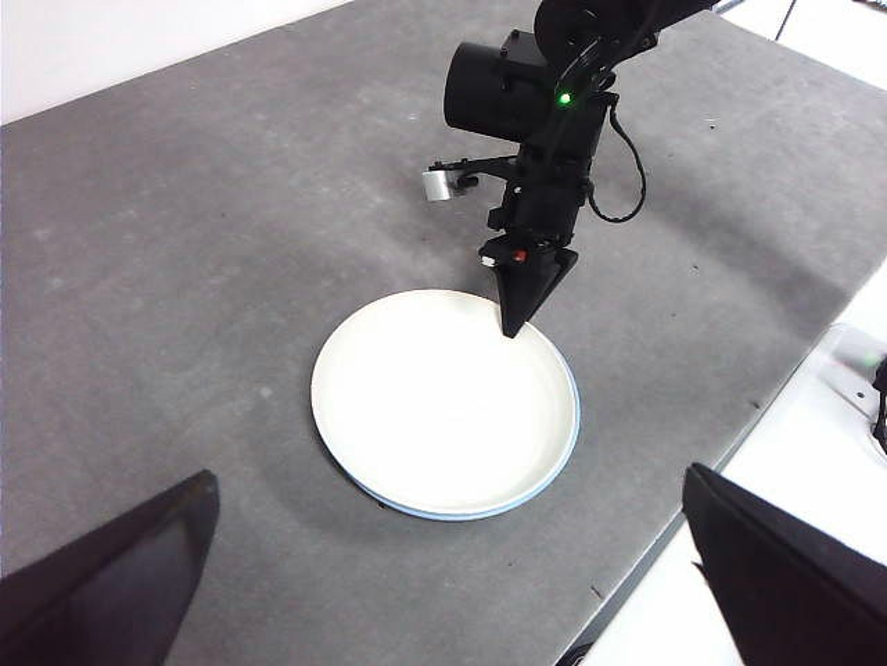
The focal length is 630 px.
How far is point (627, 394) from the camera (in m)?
0.53
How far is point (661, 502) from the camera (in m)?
0.47
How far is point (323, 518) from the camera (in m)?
0.44
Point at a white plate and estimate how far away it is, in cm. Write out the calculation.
Pixel: (448, 416)
Opposite edges: (330, 337), (556, 473)
Apparent size = √((556 − 330)² + (473 − 337)²) = 264 px
Physical size ≈ 20.9 cm
Distance from the camera = focal length × physical size ÷ apparent size = 630 × 20.9 ÷ 264 = 49.9 cm
